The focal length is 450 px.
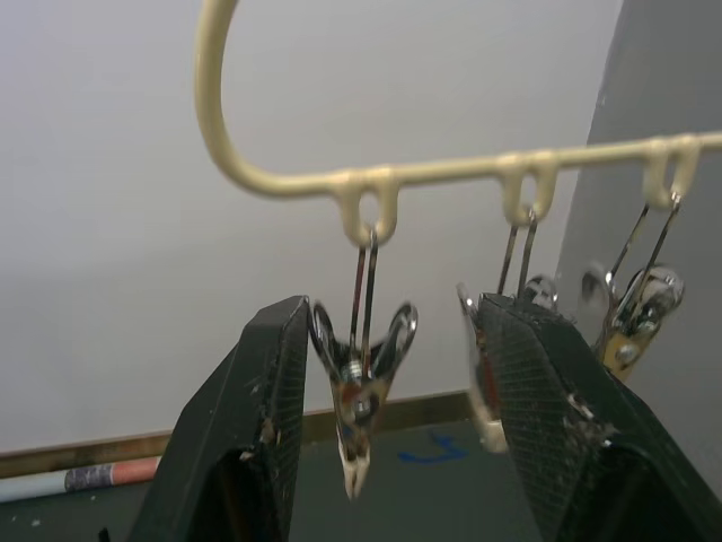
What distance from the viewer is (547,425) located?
0.069 m

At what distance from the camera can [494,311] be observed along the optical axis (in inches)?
3.82

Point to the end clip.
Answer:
(361, 391)

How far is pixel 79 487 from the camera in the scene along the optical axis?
36.78 inches

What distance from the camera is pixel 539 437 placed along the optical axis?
2.83 inches

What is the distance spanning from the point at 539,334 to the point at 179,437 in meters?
0.059

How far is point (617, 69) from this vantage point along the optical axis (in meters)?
0.787

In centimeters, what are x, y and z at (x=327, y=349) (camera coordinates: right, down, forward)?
(-0.8, 2.2, 12.2)

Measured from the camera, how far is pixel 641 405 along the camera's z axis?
0.208 ft

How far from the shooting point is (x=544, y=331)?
0.076m

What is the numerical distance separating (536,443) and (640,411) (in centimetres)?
1.8

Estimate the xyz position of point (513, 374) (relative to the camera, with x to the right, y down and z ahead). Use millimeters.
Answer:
(30, 20, 84)

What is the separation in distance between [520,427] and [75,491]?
1154 millimetres

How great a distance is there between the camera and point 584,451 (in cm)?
6.0
